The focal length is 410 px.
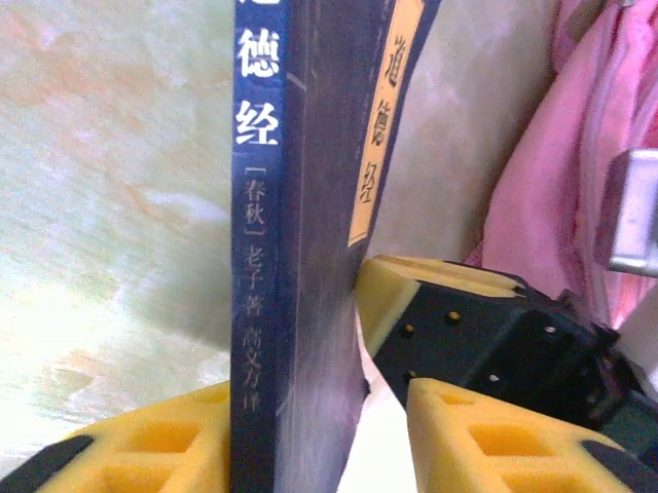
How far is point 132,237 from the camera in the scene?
12.1 cm

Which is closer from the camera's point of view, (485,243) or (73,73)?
(73,73)

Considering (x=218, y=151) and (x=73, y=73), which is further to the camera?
(x=218, y=151)

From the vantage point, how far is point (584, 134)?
22.5cm

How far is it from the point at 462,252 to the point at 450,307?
13.6 cm

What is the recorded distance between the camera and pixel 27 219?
4.04 inches

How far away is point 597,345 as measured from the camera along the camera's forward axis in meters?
0.125

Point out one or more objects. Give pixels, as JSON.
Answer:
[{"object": "blue book", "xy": [308, 205]}]

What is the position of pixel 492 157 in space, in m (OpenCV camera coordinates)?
(0.104, -0.056, 0.255)

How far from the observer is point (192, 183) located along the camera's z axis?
129mm

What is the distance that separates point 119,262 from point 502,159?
23.6 centimetres

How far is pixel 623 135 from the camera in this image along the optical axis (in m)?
0.220

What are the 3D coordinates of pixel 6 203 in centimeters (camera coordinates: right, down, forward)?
(-8.0, -1.0, 9.9)

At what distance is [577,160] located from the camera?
0.748 feet

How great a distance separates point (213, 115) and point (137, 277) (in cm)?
5.7

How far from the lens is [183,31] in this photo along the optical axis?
0.116 metres

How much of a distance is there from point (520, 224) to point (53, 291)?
22.3 cm

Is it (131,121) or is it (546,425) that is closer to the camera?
(546,425)
